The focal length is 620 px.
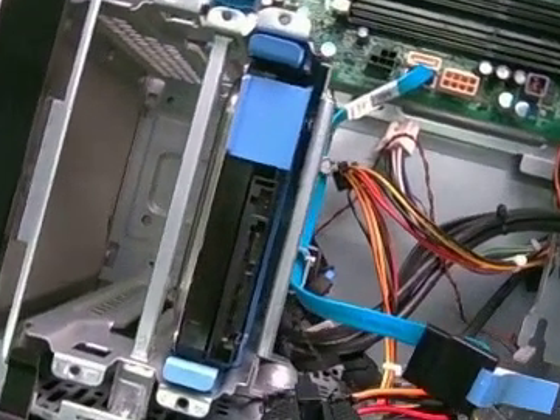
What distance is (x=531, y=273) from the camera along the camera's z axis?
1.115 feet

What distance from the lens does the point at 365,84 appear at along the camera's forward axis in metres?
0.332

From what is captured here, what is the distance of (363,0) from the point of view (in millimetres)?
324

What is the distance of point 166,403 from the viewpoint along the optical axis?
0.193 m

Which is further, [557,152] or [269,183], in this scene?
[557,152]

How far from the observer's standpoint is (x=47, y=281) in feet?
0.832

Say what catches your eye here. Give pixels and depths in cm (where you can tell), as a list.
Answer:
- disk (252,233): 19.8 cm
- flat blue data cable (390,332)

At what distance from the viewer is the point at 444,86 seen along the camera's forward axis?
323mm

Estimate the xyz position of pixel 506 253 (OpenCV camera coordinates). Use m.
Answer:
(0.116, 0.022, 0.318)

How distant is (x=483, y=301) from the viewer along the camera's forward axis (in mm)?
341

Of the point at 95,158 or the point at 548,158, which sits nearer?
the point at 95,158

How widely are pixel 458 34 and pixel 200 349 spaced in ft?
0.725

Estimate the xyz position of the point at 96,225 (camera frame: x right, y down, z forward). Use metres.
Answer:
(-0.093, 0.008, 0.311)

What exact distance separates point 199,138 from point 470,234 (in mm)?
152

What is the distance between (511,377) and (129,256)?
252 millimetres

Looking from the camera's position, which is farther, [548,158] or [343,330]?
[548,158]

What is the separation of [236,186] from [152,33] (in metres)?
0.074

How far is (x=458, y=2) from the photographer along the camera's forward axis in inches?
12.73
